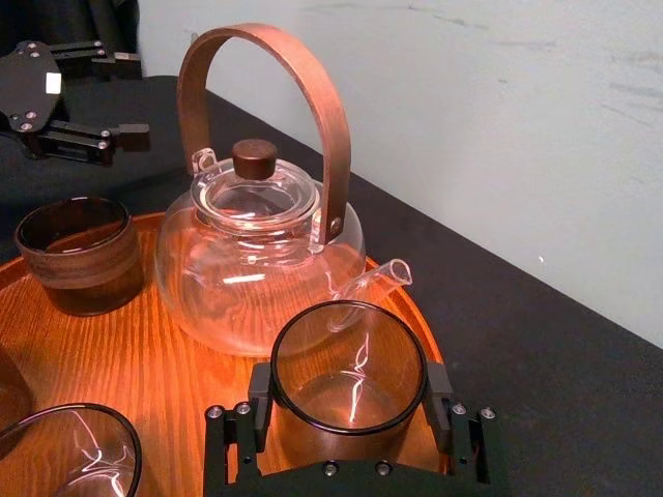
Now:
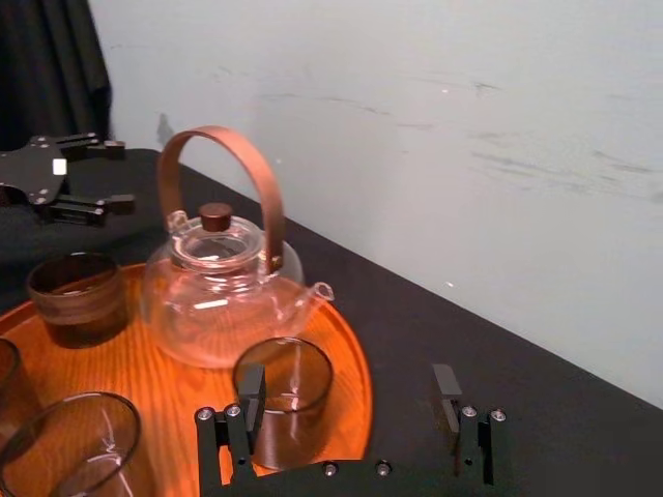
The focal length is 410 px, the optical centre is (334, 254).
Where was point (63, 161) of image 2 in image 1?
[58, 75]
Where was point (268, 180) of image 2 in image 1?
[333, 107]
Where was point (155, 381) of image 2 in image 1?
[173, 367]
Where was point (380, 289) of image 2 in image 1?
[451, 259]
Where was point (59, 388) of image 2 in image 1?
[56, 368]
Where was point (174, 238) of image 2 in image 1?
[199, 185]
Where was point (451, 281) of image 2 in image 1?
[544, 254]
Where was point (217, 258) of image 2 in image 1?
[253, 216]
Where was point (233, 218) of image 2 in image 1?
[277, 162]
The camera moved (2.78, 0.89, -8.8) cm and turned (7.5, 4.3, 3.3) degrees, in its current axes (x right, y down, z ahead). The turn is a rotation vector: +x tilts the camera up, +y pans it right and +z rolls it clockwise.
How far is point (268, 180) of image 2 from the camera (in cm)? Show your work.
Match in image 1: (333, 107)
Lens distortion: small
Without the rotation = (333, 107) rotated by (-7.5, -4.3, -3.3) degrees = (296, 166)
Shift in x = 296 - 268 = 28 px
Pixels from centre = 296 - 334 = -38 px
Depth = (focal length × move right - pixels from centre × move ahead) / shift = (410 × 2.78 - (-38) × (-8.8)) / 28 = (1139.8 - 334.4) / 28 = 805.4 / 28 = 28.8 cm
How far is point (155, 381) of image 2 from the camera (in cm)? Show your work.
Match in image 1: (173, 367)
Lens distortion: small
Without the rotation = (173, 367) rotated by (-7.5, -4.3, -3.3) degrees = (136, 443)
Shift in y = 443 - 381 = 62 px
Pixels from centre = 443 - 254 = 189 px
Depth = (focal length × move down - pixels from centre × move ahead) / shift = (410 × 0.89 - 189 × (-8.8)) / 62 = (364.9 - (-1663.2)) / 62 = 2028.1 / 62 = 32.7 cm
